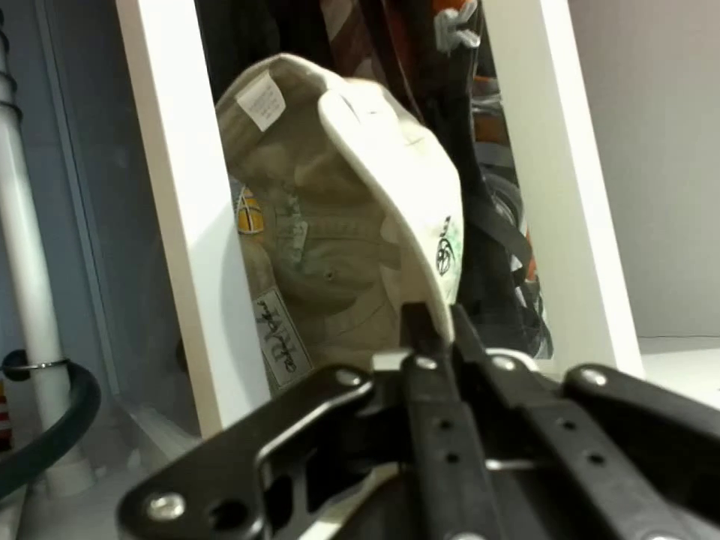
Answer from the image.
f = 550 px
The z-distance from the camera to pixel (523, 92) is 286 millimeters.
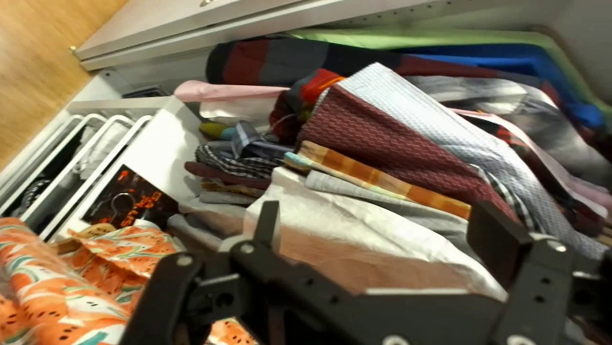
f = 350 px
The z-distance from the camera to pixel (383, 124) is 443 millimeters.
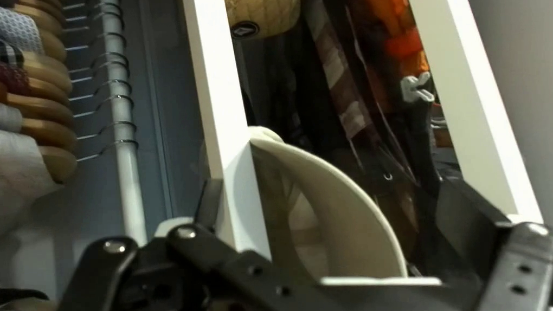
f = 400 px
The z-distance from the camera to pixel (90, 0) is 515 millimeters.
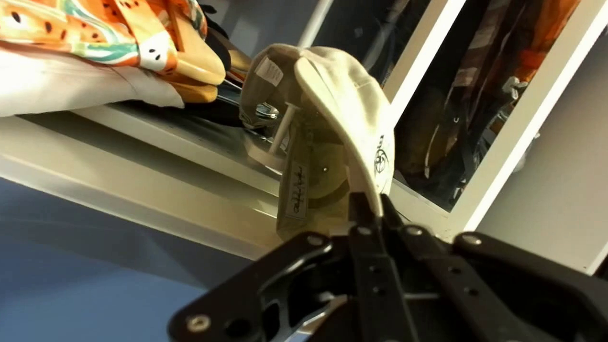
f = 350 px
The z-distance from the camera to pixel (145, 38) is 297 millimeters.
